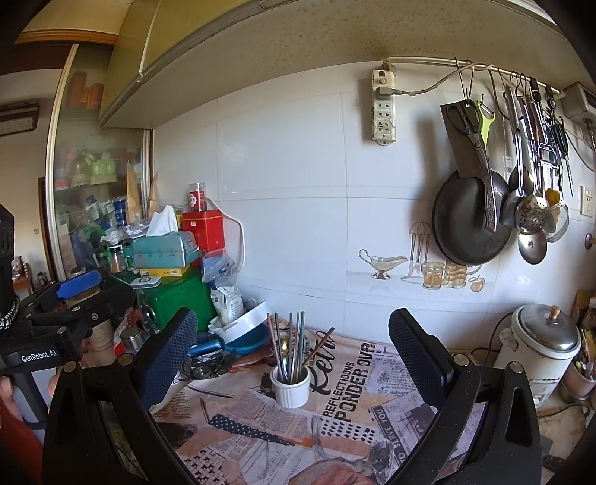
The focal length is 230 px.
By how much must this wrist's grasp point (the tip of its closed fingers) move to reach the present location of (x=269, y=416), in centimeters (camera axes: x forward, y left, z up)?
(29.7, 5.1, -35.7)

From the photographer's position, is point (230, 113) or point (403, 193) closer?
point (403, 193)

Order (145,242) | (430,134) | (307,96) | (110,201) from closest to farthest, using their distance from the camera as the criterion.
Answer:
1. (430,134)
2. (307,96)
3. (145,242)
4. (110,201)

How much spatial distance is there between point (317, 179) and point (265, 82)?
0.364 meters

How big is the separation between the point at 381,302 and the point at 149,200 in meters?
0.900

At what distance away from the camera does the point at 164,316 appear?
1.768ft

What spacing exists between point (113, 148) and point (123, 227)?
379mm

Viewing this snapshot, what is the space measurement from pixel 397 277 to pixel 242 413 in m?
0.520

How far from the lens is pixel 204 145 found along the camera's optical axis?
2.410ft

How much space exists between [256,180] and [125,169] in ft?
2.279

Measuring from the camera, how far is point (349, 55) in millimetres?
420

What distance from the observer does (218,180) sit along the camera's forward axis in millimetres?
737

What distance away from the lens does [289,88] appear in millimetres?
556

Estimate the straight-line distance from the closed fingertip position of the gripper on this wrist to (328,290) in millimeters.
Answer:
544

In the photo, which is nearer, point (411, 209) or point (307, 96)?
point (411, 209)

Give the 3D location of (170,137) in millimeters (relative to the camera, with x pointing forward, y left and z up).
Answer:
(813, 523, 470)

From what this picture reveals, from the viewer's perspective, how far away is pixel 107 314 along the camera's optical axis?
11.1cm

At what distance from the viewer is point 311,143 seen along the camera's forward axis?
1.884 ft

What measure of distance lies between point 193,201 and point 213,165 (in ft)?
0.470

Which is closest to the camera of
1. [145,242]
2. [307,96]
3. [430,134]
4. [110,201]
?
[430,134]

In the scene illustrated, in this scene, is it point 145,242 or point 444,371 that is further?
point 145,242

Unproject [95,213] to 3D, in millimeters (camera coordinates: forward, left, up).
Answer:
(717, 844, 141)

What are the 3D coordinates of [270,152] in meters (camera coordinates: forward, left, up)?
(0.633, 0.062, 0.274)

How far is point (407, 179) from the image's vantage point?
0.491m

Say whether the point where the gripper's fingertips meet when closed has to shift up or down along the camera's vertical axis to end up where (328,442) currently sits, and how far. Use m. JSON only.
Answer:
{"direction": "down", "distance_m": 0.371}

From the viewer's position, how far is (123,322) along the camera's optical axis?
525 millimetres

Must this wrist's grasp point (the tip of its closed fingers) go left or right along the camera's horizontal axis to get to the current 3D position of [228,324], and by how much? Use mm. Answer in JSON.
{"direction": "left", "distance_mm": 171}
